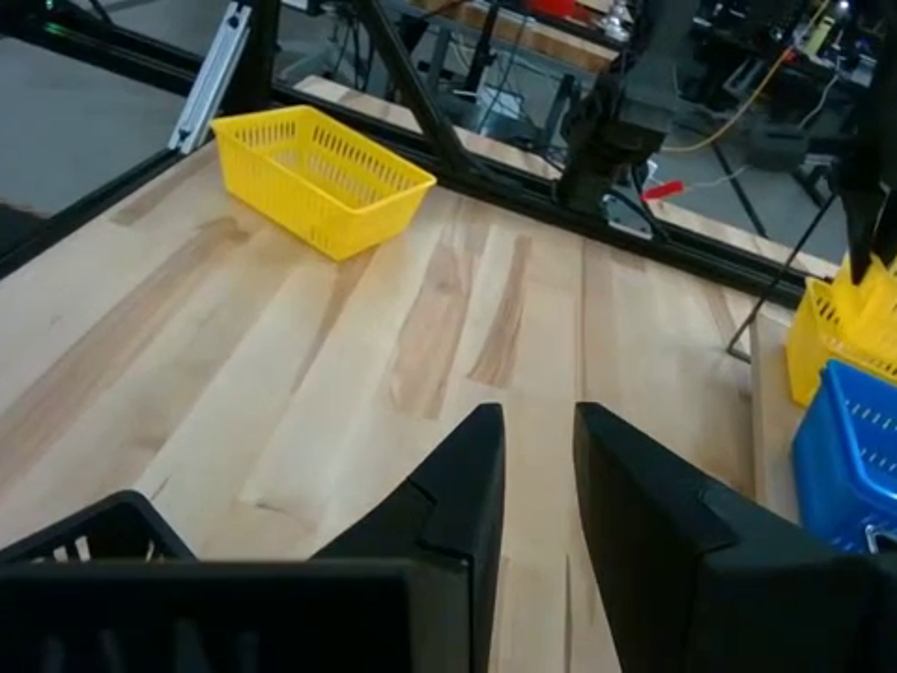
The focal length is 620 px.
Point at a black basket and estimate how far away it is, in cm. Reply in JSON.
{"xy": [118, 529], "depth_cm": 22.6}
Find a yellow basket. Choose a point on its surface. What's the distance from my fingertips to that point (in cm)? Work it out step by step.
Where the fingertips would meet: at (553, 438), depth ~ 10.9 cm
Yellow basket: at (318, 156), depth ~ 56.0 cm
Ahead = object depth - fingertip depth = 56.0 - 10.9 = 45.1 cm
Right of the fingertips ~ -17.1 cm
Down from the fingertips ~ -18.1 cm
Total distance = sqrt(ahead**2 + right**2 + down**2) = sqrt(45.1**2 + (-17.1)**2 + (-18.1)**2) = 51.5 cm
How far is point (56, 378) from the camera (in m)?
0.313
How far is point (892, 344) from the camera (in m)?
0.399
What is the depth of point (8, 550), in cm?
20.0
